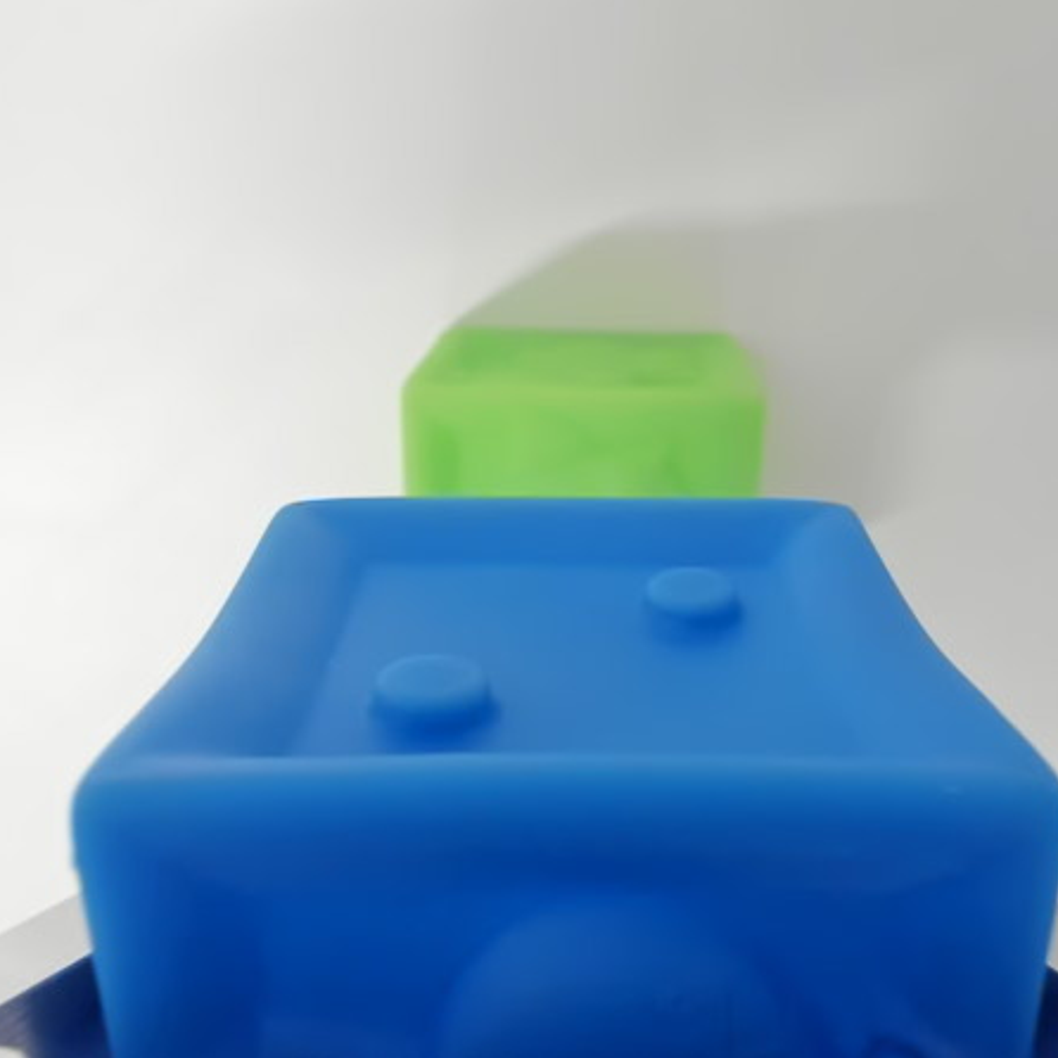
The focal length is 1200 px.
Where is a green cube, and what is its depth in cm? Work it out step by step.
Pixel: (511, 411)
Opposite edges: (404, 411), (762, 411)
Apparent size = 762 - 404 = 358 px
Physical size: about 5.3 cm
Distance from the camera = focal length * physical size / apparent size = 1200 * 5.3 / 358 = 17.8 cm
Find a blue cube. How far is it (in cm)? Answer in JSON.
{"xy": [459, 712], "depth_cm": 7.5}
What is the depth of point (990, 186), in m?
0.217
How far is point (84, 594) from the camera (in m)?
0.240
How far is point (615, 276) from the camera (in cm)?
22.1
